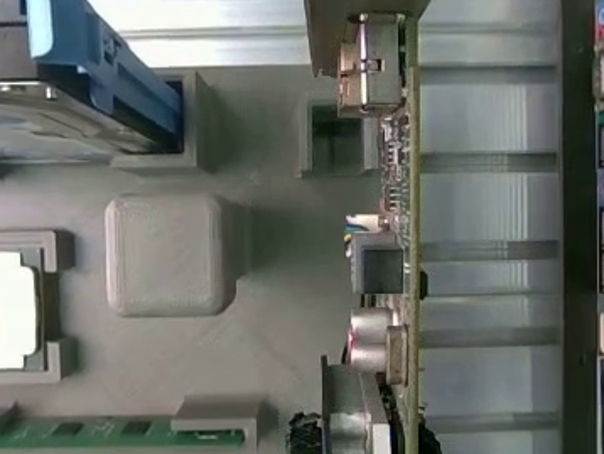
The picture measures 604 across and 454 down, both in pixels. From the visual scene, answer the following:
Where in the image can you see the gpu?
(409, 172)

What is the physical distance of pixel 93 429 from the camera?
28.5cm

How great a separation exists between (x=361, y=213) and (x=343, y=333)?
5.4 cm

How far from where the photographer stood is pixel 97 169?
0.296 m

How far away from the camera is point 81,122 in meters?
0.188

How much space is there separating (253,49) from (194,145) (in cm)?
7.0

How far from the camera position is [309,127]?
0.834 ft

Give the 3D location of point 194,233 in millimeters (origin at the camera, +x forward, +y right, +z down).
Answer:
(155, -25, 2)

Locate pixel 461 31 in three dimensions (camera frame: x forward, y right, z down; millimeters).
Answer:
(298, 72, -88)

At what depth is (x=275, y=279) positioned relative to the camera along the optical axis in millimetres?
296

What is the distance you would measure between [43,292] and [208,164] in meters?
0.091

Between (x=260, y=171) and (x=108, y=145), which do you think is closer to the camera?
(x=108, y=145)

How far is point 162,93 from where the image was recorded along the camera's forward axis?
0.236 metres

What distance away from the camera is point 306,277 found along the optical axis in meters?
0.296

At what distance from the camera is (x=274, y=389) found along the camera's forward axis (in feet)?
0.974
